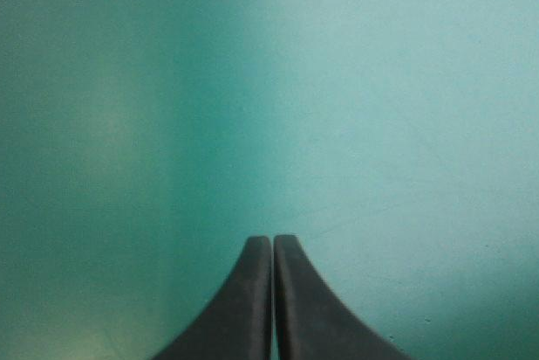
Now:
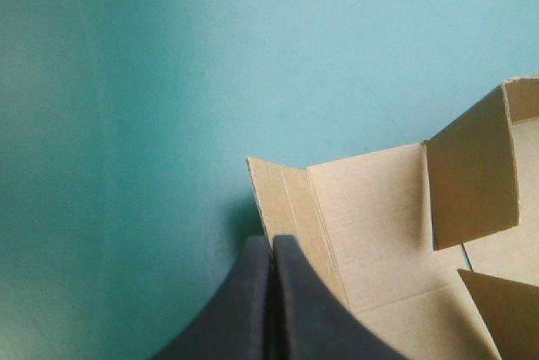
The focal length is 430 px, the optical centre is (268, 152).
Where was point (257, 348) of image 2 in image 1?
on the gripper
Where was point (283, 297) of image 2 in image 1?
on the gripper
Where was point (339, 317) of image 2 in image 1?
on the gripper
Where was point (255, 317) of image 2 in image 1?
on the gripper
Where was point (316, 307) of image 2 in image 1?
on the gripper
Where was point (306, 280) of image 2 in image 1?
on the gripper
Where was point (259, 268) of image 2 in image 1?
on the gripper
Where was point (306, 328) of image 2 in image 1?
on the gripper
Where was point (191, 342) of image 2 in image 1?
on the gripper
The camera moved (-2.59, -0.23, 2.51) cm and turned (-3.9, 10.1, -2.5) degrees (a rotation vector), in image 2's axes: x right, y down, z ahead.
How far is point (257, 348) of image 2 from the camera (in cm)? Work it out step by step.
In image 1: it moves with the camera, so can't triangulate
Depth ~ 6.9 cm
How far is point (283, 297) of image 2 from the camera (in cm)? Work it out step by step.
In image 1: it moves with the camera, so can't triangulate
Depth ~ 8.7 cm
